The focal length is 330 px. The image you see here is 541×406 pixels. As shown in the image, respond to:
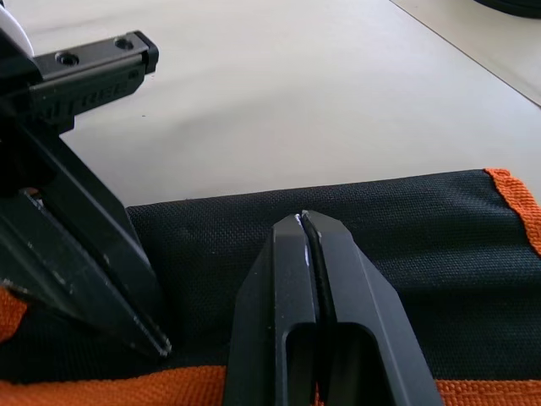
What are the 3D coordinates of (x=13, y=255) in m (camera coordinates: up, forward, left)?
(-0.013, 0.078, 0.061)

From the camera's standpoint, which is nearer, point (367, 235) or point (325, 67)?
point (367, 235)

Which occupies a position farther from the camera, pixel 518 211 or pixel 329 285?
pixel 518 211

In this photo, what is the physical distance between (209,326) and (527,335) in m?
0.086

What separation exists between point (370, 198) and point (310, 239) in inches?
1.98

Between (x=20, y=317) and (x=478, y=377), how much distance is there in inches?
4.89

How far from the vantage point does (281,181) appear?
13.6cm

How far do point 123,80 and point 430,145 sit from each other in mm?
131

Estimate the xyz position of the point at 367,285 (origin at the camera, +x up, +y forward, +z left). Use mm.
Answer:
(-16, 63, -19)

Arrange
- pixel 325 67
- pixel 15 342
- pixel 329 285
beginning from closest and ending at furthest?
pixel 329 285 < pixel 15 342 < pixel 325 67

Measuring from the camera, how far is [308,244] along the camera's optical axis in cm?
7.4

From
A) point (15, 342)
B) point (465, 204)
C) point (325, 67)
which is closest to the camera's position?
point (15, 342)

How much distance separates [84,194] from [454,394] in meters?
0.110

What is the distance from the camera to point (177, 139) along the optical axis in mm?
153

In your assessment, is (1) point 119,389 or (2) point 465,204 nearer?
(1) point 119,389

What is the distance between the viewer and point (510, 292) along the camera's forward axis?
0.095 metres

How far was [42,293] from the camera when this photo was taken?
0.076 m

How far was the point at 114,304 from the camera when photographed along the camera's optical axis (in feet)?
0.265

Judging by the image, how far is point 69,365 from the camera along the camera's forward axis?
3.44 inches

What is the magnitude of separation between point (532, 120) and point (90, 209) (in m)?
0.198

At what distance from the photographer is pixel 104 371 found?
8.5 cm

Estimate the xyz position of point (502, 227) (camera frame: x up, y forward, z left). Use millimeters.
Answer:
(-8, 108, -77)

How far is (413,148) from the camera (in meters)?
0.150
